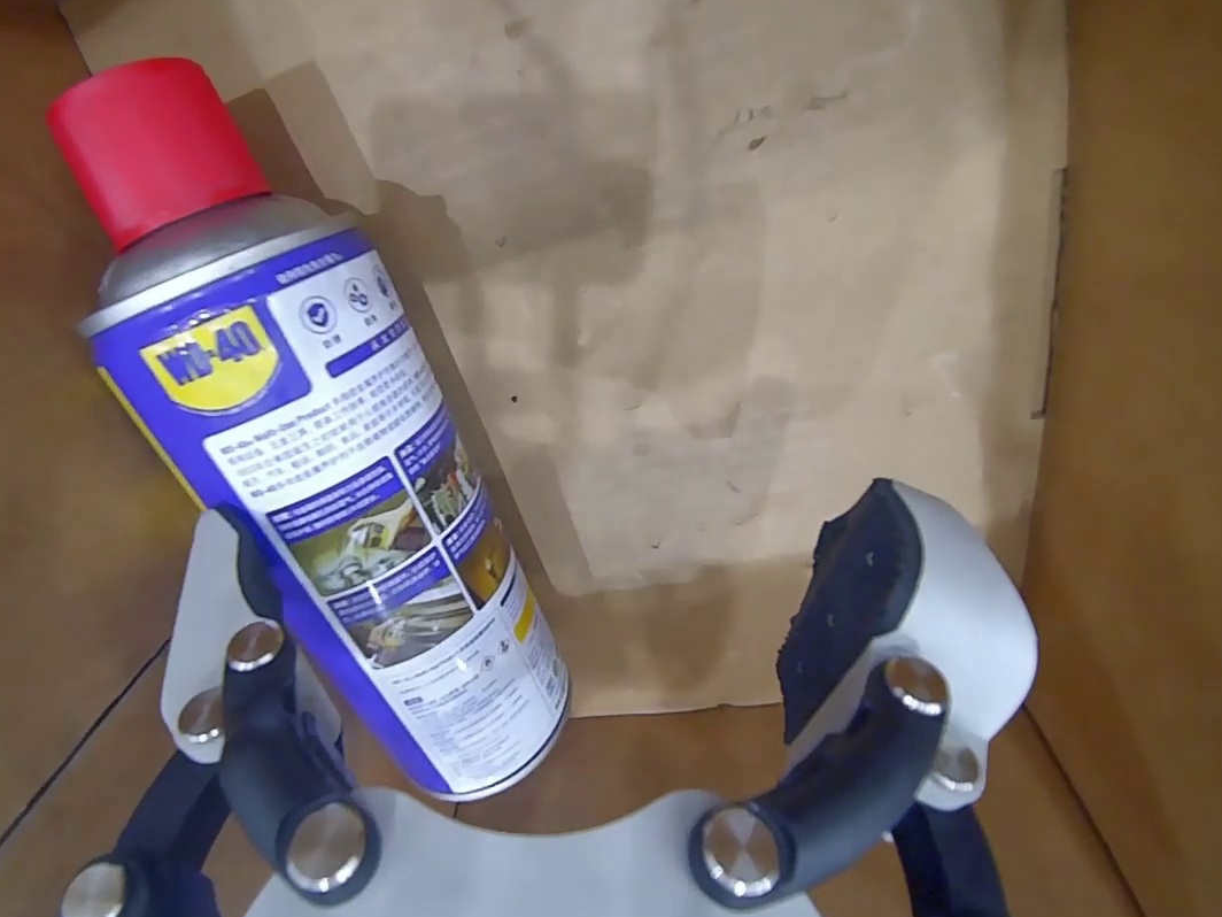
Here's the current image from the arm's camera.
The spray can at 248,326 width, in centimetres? Close to 5.7 cm.
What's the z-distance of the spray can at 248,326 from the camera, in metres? It's 0.098 m away.
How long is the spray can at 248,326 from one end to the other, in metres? It's about 0.186 m long.
